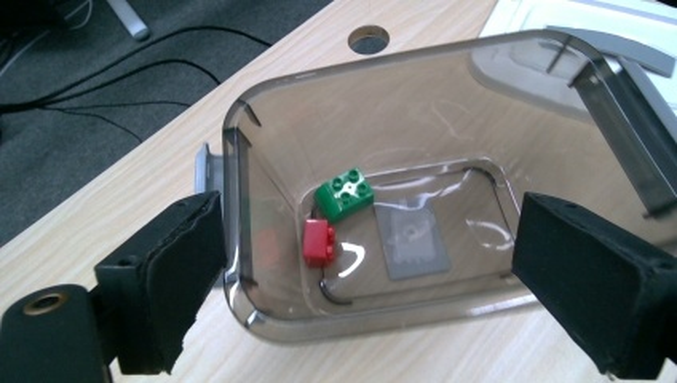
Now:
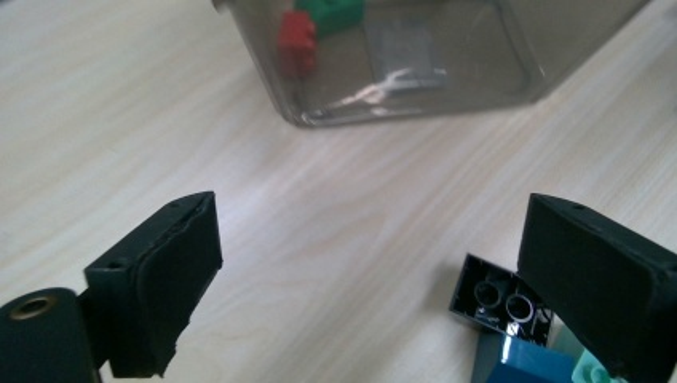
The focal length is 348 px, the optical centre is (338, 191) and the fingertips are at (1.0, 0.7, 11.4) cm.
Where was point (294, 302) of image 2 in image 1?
out of view
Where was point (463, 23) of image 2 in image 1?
[462, 200]
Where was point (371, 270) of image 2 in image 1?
out of view
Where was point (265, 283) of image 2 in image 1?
out of view
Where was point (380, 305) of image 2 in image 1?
out of view
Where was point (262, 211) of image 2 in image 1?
out of view
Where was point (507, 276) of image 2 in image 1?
out of view
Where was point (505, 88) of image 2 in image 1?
[502, 266]
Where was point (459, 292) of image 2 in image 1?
out of view
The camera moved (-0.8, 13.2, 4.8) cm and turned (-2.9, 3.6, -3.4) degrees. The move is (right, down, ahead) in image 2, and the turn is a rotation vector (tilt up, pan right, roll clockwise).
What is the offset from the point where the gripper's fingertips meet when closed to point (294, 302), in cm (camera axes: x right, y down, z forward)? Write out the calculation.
Match in image 1: out of view, so can't triangulate
Estimated depth ≈ 19.8 cm
Right of the camera = (x − centre x) × depth ÷ focal length = (294 − 338) × 19.8 ÷ 348 = -2.5 cm
Down from the camera = (y − centre y) × depth ÷ focal length = (302 − 191) × 19.8 ÷ 348 = 6.3 cm
Offset = (right, down, depth) − fingertips = (-2.5, 6.3, 19.8) − (1.0, 0.7, 11.4) = (-3.5, 5.6, 8.4) cm
Between the fingers? no
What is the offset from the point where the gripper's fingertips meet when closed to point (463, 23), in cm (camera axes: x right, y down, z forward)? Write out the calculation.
Match in image 1: (462, 200)
Lens distortion: small
Without the rotation = (462, 200) rotated by (2.9, -3.6, 3.4) degrees = (438, 189)
Parallax in y = 189 − 23 = 166 px
Pixels from centre = 189 − 191 = -2 px
Depth = (focal length × move down − pixels from centre × move ahead) ÷ parallax = (348 × 13.2 − (-2) × 4.8) ÷ 166 = (4593.6 − (-9.6)) ÷ 166 = 4603.2 ÷ 166 = 27.7 cm
Right of the camera ≈ 10.1 cm
Down from the camera ≈ -13.6 cm
Offset = (right, down, depth) − fingertips = (10.1, -13.6, 27.7) − (1.0, 0.7, 11.4) = (9.1, -14.3, 16.3) cm
Between the fingers? no
